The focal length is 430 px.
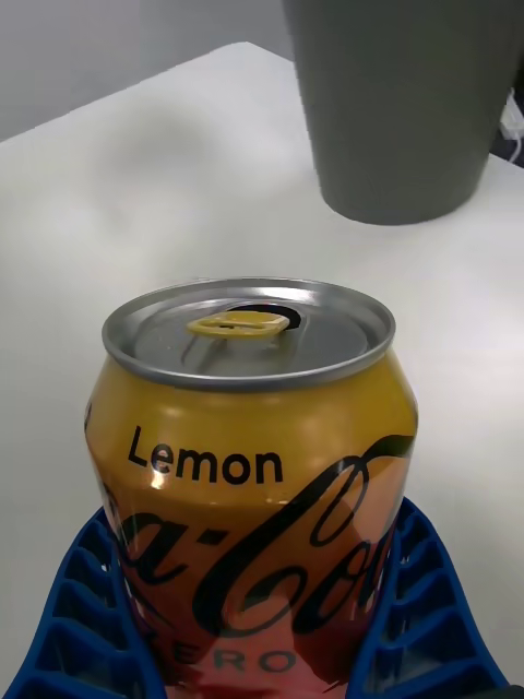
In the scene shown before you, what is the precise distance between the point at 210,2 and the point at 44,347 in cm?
106.7

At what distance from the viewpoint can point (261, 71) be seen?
71.3cm

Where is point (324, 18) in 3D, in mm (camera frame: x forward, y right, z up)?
(294, 47, 232)

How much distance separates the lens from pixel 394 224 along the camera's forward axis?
40.3 centimetres

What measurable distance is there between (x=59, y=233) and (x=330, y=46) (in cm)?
36.9

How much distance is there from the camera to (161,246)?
0.46 meters

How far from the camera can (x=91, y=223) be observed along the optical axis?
0.52 meters

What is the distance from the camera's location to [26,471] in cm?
31.0

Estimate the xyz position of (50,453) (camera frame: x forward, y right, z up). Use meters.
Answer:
(0.316, -0.153, -0.075)

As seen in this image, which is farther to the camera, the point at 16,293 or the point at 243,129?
the point at 243,129

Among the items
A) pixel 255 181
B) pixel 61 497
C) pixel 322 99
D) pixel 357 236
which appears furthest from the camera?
pixel 255 181

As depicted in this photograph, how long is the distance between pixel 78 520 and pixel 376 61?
370 millimetres

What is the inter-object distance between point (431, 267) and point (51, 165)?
22.97 inches

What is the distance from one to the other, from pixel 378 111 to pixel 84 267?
325mm

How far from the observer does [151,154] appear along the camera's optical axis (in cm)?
60.8

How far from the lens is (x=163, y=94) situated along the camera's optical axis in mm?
745

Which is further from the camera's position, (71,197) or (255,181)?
(71,197)

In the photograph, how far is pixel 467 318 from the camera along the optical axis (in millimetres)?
324

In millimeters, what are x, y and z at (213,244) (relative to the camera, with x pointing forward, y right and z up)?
(447, -46, 113)

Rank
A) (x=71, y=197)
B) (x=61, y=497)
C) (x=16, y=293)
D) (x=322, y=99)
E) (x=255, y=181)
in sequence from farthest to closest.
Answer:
(x=71, y=197)
(x=255, y=181)
(x=16, y=293)
(x=322, y=99)
(x=61, y=497)

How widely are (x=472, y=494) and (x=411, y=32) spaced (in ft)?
0.95

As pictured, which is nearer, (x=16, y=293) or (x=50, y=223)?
(x=16, y=293)

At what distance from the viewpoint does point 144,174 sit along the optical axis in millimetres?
577
